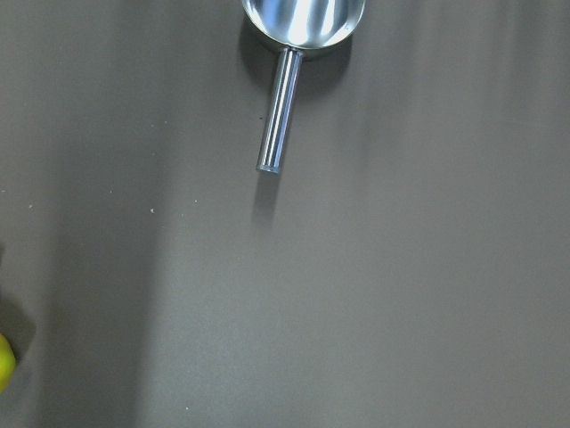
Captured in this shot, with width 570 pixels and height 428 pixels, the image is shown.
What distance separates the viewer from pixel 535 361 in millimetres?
392

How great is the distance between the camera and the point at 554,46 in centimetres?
37.9

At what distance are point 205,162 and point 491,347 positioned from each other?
1.030ft

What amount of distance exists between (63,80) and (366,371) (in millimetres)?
361

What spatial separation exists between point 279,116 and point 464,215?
7.79 inches

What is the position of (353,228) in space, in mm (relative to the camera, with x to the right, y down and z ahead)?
(60, 14, 368)

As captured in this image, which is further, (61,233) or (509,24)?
(509,24)

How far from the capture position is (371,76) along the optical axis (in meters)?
0.363

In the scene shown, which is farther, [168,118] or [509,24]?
[509,24]

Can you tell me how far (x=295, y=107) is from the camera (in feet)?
1.173

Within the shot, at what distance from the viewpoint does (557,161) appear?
385 millimetres

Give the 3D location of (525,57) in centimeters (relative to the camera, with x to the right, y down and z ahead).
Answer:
(21.9, -14.2, 37.6)

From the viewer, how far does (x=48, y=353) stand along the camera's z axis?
0.346m

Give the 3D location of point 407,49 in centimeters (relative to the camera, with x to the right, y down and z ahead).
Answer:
(10.8, -14.5, 36.5)

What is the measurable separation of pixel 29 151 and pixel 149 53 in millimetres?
127

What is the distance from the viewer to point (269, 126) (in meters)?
0.307

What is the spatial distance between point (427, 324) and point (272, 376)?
0.150 m

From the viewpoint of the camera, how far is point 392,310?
1.231 feet

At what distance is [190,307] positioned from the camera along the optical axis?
1.170ft

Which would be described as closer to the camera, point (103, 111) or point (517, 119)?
point (103, 111)

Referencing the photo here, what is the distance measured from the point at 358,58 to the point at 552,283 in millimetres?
279
